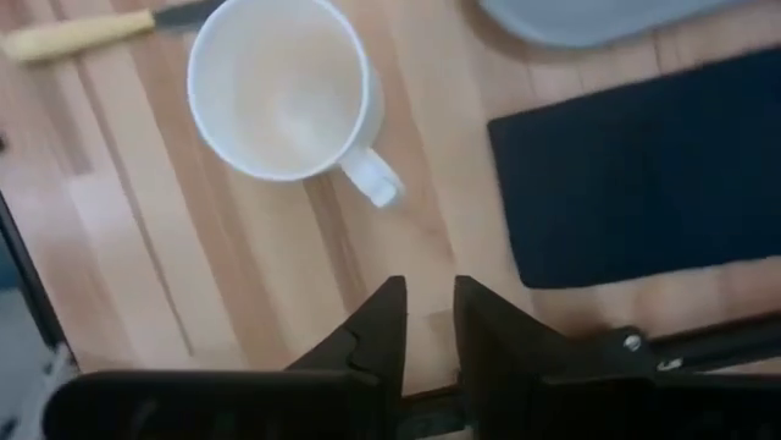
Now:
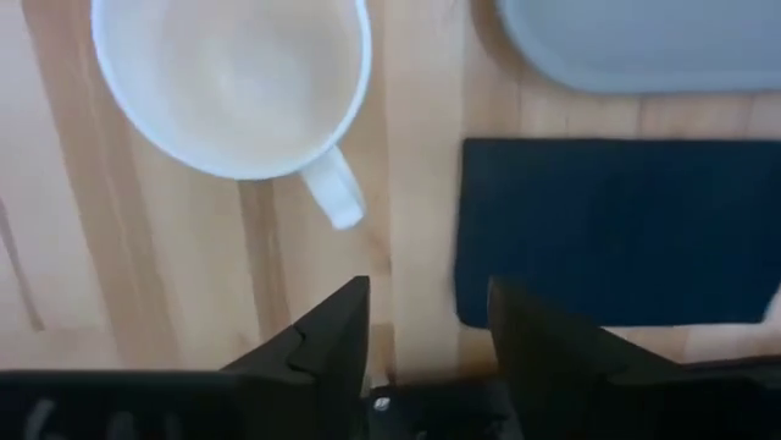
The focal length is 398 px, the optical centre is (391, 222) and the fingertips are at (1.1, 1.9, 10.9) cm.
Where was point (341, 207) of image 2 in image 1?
[378, 188]
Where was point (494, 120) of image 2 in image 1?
[511, 100]
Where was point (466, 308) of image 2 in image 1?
[529, 275]
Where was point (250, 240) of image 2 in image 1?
[328, 247]
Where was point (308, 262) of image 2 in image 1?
[378, 260]
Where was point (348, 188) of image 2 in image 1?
[381, 172]
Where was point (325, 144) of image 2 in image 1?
[351, 136]
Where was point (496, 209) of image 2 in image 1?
[532, 178]
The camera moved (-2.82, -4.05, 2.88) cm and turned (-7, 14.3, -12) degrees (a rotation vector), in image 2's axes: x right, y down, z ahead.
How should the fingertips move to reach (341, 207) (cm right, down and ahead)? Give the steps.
Match in image 1: (378, 188)
Lens distortion: small
Without the rotation = (378, 188) rotated by (7, -14.3, 12) degrees = (288, 123)
Shift in y = 123 - 207 = -84 px
Pixels from centre = 123 - 222 = -99 px
Depth = (focal length * move down - pixels from centre * move ahead) / shift = (398 * (-4.05) - (-99) * 2.88) / (-84) = (-1611.9 - (-285.12)) / (-84) = -1326.78 / (-84) = 15.8 cm
Right of the camera = (x - centre x) * depth / focal length = (341 - 391) * 15.8 / 398 = -2.0 cm
Down from the camera = (y - centre y) * depth / focal length = (207 - 222) * 15.8 / 398 = -0.6 cm
Offset = (right, down, depth) - fingertips = (-2.0, -0.6, 15.8) - (1.1, 1.9, 10.9) = (-3.1, -2.5, 4.9) cm
Between the fingers? no
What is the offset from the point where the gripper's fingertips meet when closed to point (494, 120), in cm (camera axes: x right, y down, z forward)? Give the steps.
Match in image 1: (511, 100)
Lens distortion: small
Without the rotation = (511, 100) rotated by (7, -14.3, 12) degrees = (439, 70)
Shift in x = 439 - 494 = -55 px
Pixels from centre = 439 - 391 = 48 px
Depth = (focal length * move right - pixels from centre * move ahead) / shift = (398 * (-2.82) - 48 * 2.88) / (-55) = (-1122.36 - 138.24) / (-55) = -1260.6 / (-55) = 22.9 cm
Right of the camera = (x - centre x) * depth / focal length = (494 - 391) * 22.9 / 398 = 5.9 cm
Down from the camera = (y - centre y) * depth / focal length = (120 - 222) * 22.9 / 398 = -5.9 cm
Offset = (right, down, depth) - fingertips = (5.9, -5.9, 22.9) - (1.1, 1.9, 10.9) = (4.8, -7.8, 12.0) cm
Between the fingers? no
